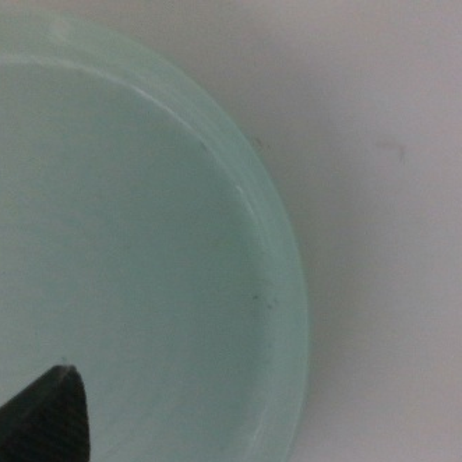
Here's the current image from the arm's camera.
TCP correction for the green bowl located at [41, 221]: 2.8 inches to the left, 0.5 inches up.
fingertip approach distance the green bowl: 3.6 inches.
